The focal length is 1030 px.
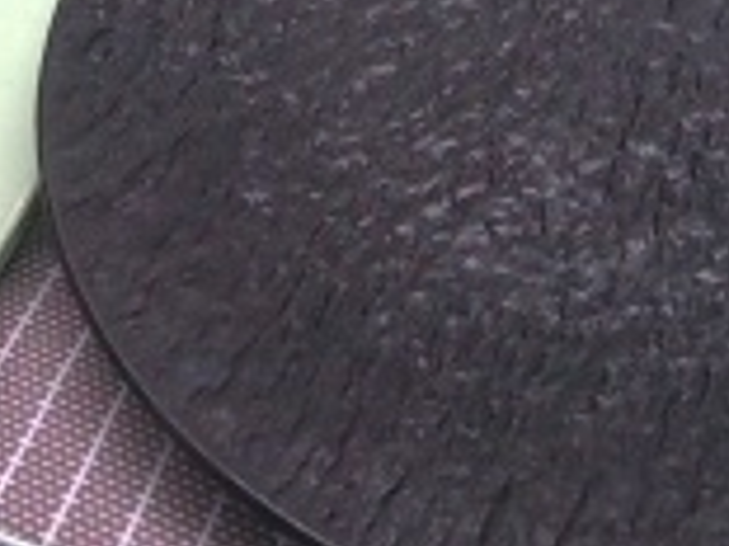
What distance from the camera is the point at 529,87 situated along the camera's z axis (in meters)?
0.213

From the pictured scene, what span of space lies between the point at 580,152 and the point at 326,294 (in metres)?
0.059

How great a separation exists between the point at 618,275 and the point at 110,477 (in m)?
0.099

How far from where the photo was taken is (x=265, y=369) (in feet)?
0.574

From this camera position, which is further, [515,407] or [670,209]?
[670,209]

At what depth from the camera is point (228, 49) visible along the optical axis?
0.682 ft

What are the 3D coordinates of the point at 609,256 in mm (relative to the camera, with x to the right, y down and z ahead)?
(43, -3, 197)

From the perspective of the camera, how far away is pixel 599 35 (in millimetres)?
220

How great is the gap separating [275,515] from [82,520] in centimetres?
4.1

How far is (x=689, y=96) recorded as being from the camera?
0.702 feet

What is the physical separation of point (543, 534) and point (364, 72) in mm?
96

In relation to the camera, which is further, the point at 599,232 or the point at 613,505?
the point at 599,232

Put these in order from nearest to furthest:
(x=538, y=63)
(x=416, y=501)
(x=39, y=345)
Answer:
(x=416, y=501)
(x=39, y=345)
(x=538, y=63)

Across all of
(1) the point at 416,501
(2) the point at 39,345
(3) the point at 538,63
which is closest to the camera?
(1) the point at 416,501

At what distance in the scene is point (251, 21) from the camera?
212 millimetres

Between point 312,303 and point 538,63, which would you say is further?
point 538,63

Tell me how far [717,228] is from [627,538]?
0.064 meters

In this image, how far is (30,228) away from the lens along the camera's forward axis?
0.667 feet

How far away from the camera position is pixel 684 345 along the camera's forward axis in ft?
0.622

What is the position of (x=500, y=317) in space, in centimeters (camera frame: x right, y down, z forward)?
(2.3, 0.8, 18.9)

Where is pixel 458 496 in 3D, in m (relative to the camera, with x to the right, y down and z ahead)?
(0.014, 0.035, 0.168)

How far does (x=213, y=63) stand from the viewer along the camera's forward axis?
0.675 ft

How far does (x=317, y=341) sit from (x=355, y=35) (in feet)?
0.231
